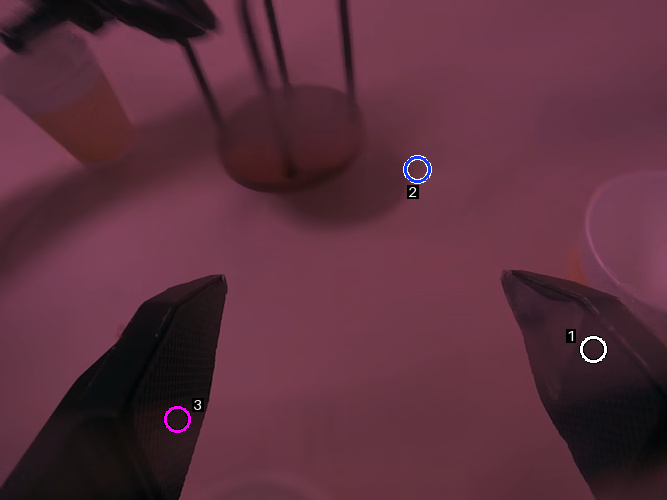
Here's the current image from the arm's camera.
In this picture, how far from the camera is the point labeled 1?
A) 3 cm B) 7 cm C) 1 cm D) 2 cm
B) 7 cm
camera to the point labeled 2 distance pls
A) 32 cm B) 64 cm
A) 32 cm
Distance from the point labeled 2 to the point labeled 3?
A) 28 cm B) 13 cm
A) 28 cm
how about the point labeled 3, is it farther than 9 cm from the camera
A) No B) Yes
A) No
